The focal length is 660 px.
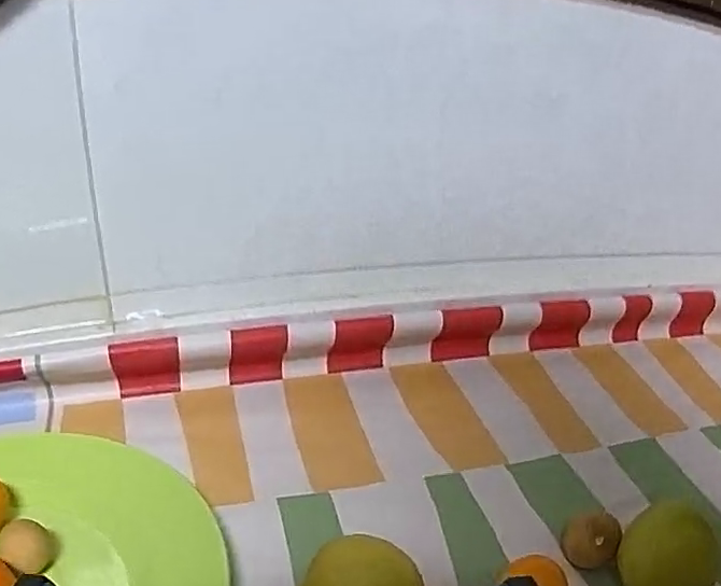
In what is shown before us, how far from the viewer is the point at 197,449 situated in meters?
0.35

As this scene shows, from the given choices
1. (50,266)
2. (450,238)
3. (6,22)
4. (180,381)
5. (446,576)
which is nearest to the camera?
(446,576)

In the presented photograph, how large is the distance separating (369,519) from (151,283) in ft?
0.64

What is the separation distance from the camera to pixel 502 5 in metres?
0.38

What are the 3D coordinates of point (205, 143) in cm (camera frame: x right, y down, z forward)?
(-8.7, -8.8, 36.7)

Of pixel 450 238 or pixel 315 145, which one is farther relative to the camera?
pixel 450 238

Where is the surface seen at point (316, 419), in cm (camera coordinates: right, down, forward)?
(-2.5, 7.3, 37.7)

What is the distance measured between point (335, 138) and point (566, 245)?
0.19 meters

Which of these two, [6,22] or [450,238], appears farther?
[450,238]

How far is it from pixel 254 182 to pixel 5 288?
0.542ft

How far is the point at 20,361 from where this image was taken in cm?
35.4

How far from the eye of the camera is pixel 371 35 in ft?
1.21

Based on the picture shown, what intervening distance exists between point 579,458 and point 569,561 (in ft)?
0.28

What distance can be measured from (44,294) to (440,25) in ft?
0.95

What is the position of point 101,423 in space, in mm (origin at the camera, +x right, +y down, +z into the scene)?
(-153, 75, 365)

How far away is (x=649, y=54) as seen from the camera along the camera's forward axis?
0.42 m

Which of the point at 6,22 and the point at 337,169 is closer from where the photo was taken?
the point at 6,22

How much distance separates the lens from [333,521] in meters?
0.30

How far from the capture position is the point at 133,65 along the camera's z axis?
0.34 metres

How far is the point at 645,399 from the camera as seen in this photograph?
1.357 ft

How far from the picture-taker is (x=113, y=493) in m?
0.29

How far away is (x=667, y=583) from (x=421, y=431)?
170 millimetres

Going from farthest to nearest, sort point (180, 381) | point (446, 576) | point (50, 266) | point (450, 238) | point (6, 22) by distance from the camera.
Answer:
point (450, 238) > point (180, 381) > point (50, 266) > point (6, 22) > point (446, 576)
